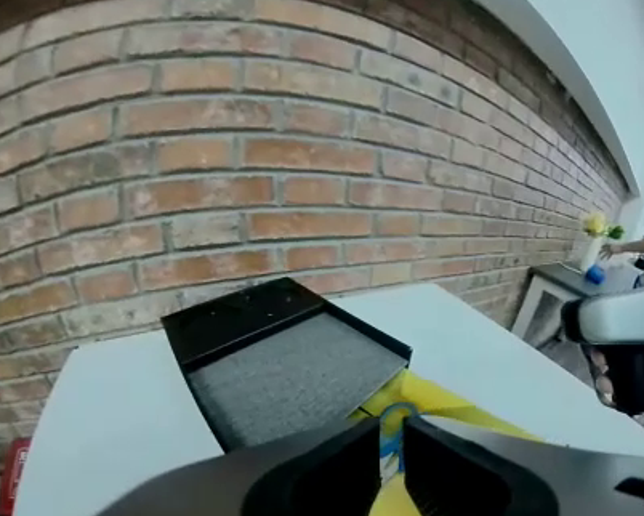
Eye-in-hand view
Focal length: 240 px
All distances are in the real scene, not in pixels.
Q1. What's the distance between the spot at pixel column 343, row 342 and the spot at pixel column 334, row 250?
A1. 22.4 cm

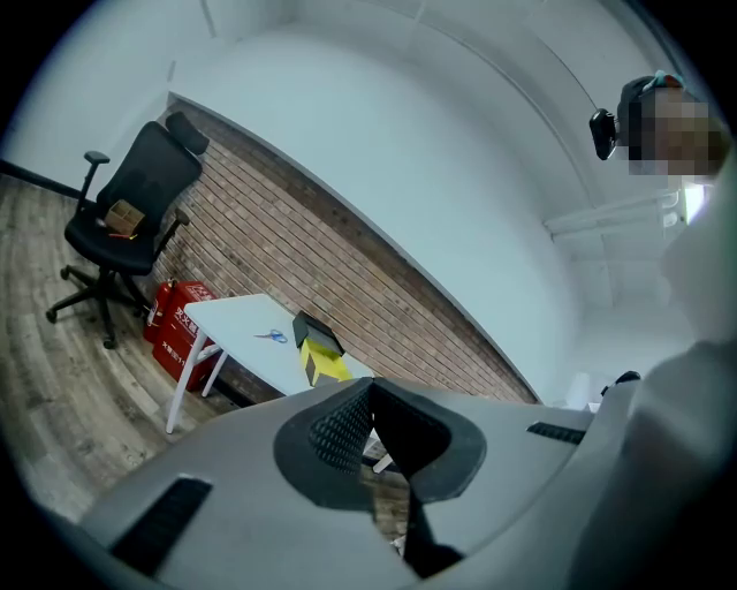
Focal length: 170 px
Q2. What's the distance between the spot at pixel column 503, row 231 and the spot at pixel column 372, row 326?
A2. 117.2 cm

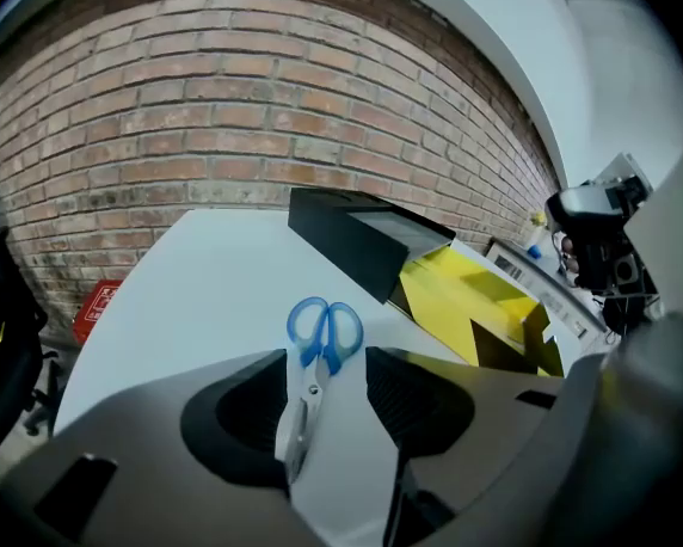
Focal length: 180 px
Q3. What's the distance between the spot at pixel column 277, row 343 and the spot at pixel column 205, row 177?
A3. 39.6 cm

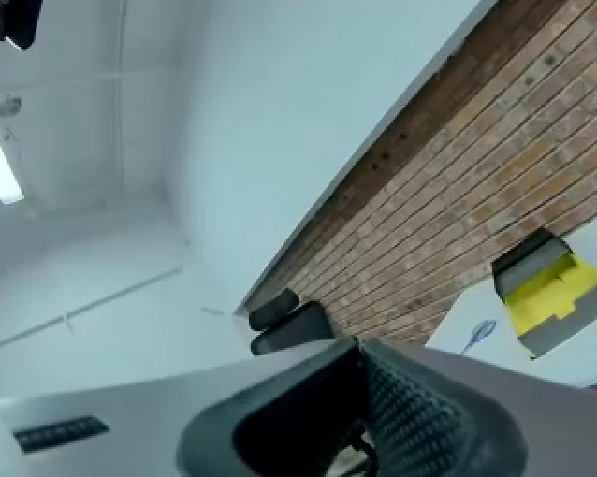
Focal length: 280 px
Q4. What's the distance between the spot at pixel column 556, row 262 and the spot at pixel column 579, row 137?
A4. 37.7 cm

